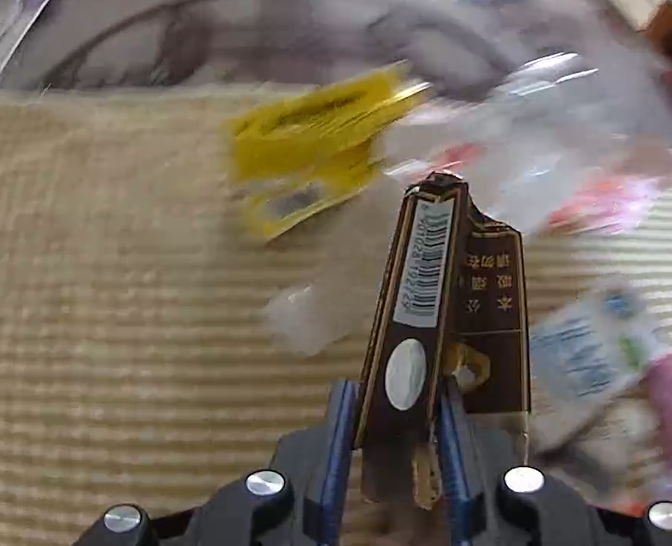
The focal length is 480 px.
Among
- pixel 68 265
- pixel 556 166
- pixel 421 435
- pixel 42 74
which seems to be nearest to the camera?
pixel 421 435

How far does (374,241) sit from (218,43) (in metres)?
0.202

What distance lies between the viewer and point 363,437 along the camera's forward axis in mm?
107

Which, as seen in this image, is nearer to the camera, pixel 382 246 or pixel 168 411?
pixel 168 411

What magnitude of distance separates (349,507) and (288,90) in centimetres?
25.5

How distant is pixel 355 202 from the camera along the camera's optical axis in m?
0.264

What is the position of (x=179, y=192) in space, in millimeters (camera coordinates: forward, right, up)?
(254, -88, 44)

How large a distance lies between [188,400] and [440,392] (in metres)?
0.137

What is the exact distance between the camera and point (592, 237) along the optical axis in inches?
10.96

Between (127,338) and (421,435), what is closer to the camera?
(421,435)

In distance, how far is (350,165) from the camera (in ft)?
0.790

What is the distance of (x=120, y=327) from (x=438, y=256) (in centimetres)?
16.5

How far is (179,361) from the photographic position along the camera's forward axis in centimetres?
21.1

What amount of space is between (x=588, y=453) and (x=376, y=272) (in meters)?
0.137

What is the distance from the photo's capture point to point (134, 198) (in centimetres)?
24.8

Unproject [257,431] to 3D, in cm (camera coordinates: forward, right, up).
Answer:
(20.2, -3.6, -6.9)

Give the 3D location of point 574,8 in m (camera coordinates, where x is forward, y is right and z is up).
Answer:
(0.454, 0.275, 0.321)

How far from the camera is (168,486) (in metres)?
0.184

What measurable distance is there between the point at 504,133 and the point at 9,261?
254 mm

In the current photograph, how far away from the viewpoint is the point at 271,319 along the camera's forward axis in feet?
0.745

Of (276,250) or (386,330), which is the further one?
(276,250)

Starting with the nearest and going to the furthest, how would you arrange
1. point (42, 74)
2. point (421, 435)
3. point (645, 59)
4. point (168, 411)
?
point (421, 435) < point (168, 411) < point (42, 74) < point (645, 59)

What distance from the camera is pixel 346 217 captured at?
259 millimetres
